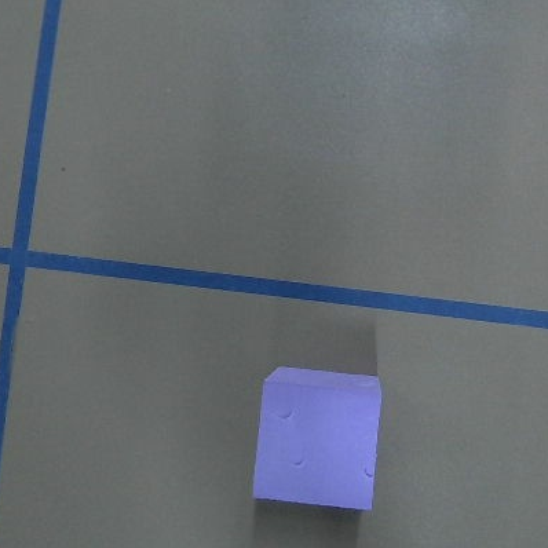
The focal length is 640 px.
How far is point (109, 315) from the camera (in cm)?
38.8
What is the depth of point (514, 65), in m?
0.381
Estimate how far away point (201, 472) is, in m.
0.385
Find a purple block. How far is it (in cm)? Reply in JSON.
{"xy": [320, 416], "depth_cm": 32.4}
